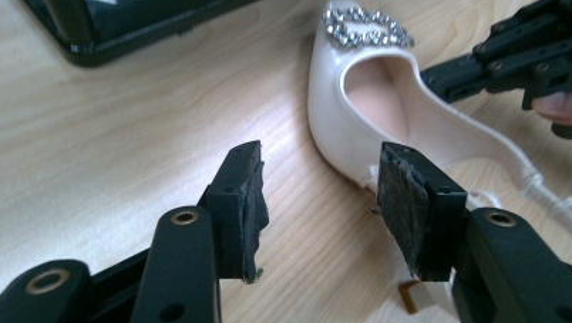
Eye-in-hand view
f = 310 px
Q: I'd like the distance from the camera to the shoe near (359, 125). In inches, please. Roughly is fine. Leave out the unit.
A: 7
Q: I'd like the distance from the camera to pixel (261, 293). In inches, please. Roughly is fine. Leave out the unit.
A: 6
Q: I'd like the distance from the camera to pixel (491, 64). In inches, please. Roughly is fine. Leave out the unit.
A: 8
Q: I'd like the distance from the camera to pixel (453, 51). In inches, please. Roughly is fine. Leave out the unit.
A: 11
